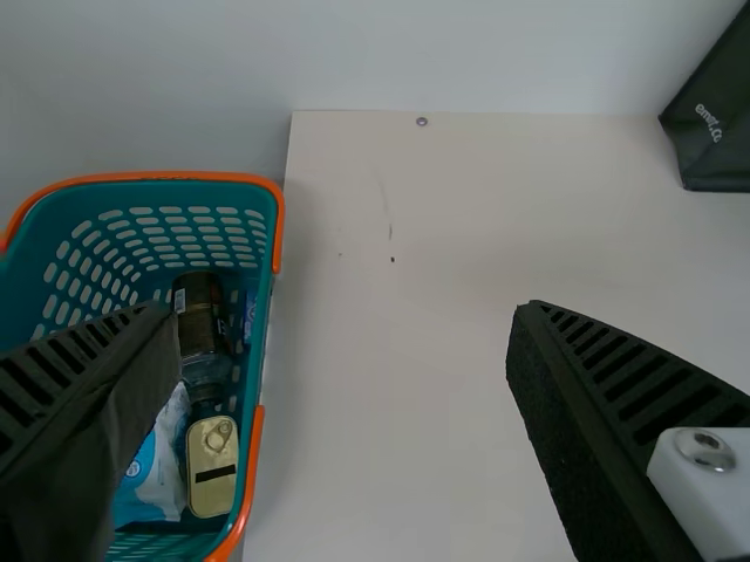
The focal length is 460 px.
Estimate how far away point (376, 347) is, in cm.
45.7
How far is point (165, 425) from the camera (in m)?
0.503
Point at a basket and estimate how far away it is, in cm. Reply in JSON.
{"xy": [95, 246], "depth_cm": 53.8}
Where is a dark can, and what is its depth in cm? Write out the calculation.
Position in the image: (199, 307)
Edge pixels: (193, 271), (214, 404)
Apparent span = √((214 − 193)² + (404 − 271)²) = 135 px
True span ≈ 16.7 cm
Distance = focal length × true span ÷ apparent span = 460 × 16.7 ÷ 135 = 56.9 cm
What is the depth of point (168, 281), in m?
0.629
